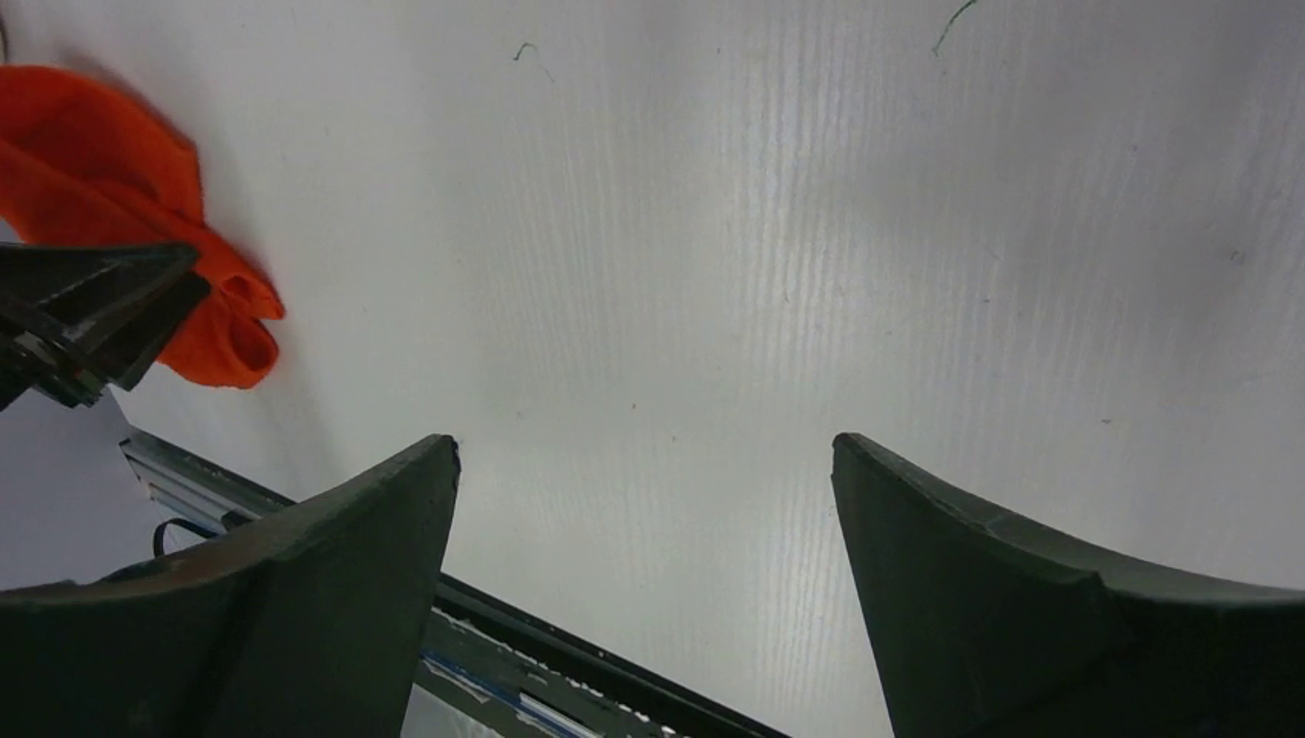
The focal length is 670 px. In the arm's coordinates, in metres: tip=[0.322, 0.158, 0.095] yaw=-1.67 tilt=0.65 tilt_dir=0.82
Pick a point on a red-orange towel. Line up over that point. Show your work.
Red-orange towel: at (97, 165)
Going straight down, the gripper lands at: (787, 306)
Error right in the image ≈ -0.393 m
Error up in the image ≈ 0.009 m
Image right, in the arm's axes = (cos(yaw), sin(yaw)) = (cos(-1.67), sin(-1.67)) = (-0.099, -0.995)
Image up, in the arm's axes = (-sin(yaw), cos(yaw)) = (0.995, -0.099)
Move = error right * image right + error up * image up = -0.393 * (-0.099, -0.995) + 0.009 * (0.995, -0.099) = (0.048, 0.390) m
Target = tip + move = (0.322, 0.158) + (0.048, 0.390) = (0.370, 0.548) m
Distance to move = sqrt(0.048^2 + 0.390^2) = 0.393 m
Lined up to begin with (within 0.02 m)? 0.393 >= 0.02, so no
